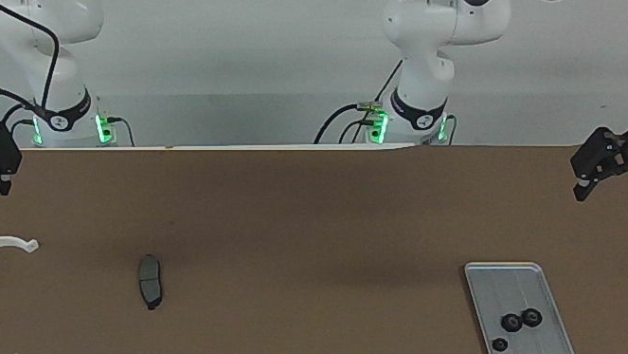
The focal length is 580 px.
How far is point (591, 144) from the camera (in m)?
0.665
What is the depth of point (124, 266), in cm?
106.4
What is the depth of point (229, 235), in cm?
111.1
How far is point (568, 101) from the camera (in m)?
1.987
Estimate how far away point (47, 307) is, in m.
1.012
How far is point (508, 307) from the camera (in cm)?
101.9
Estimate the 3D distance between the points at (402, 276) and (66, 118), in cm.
79.0
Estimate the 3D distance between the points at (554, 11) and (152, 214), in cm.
138.1
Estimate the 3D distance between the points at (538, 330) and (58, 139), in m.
1.063
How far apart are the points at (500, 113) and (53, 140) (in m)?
1.510
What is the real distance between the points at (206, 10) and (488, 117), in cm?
104.6
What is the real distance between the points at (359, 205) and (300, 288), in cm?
23.6
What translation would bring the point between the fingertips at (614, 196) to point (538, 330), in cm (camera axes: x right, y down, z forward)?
3.6, 19.9, 26.2
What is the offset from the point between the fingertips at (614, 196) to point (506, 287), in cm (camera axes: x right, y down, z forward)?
0.3, 12.7, 31.1
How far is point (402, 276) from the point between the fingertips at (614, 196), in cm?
39.3
